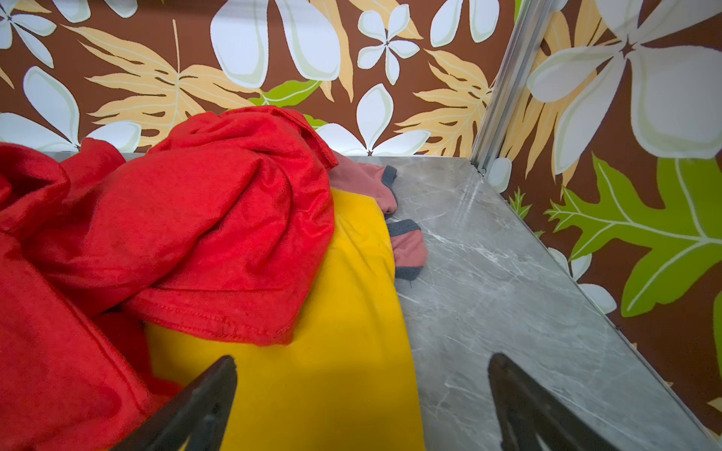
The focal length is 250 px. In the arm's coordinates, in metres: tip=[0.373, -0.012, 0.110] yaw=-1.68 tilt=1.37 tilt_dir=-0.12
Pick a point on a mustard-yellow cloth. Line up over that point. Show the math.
Mustard-yellow cloth: at (327, 392)
Going straight down, the gripper lands at: (350, 436)
Offset right in the image ≈ -0.014 m
Offset up in the image ≈ 0.019 m
Image right, in the arm's axes = (cos(yaw), sin(yaw)) = (cos(-1.68), sin(-1.68)) = (-0.109, -0.994)
Image up, in the arm's axes = (-sin(yaw), cos(yaw)) = (0.994, -0.109)
Move = offset right × image right + offset up × image up = -0.014 × (-0.109, -0.994) + 0.019 × (0.994, -0.109) = (0.020, 0.012) m
New position = tip + move = (0.373, -0.012) + (0.020, 0.012) = (0.393, 0.000) m
Distance to move = √(0.020² + 0.012²) = 0.023 m
Already lined up (within 0.02 m)? 0.023 ≥ 0.02, so no
